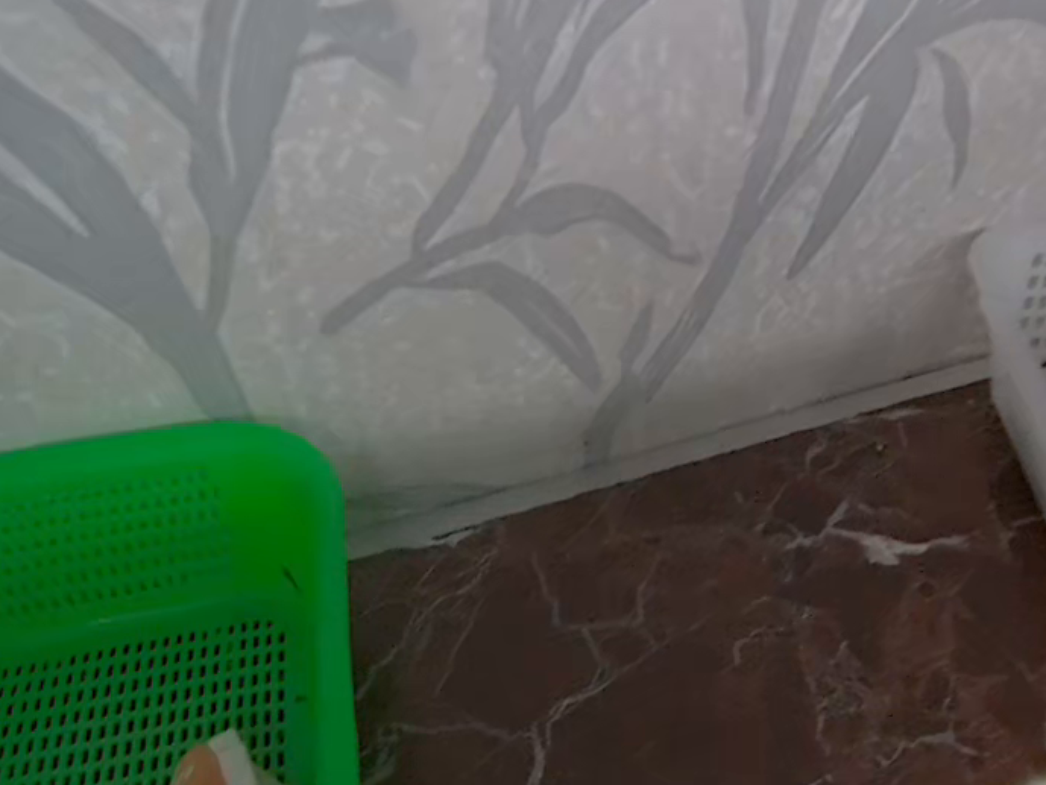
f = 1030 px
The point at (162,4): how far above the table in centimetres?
About 28.8 cm
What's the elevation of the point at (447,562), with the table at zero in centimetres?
About 0.0 cm
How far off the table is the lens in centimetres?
About 47.8 cm
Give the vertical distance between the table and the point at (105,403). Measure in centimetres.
About 11.0 cm
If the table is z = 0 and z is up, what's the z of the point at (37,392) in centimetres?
About 12.5 cm
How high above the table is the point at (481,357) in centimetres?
About 8.0 cm
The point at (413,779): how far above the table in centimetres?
About 0.0 cm
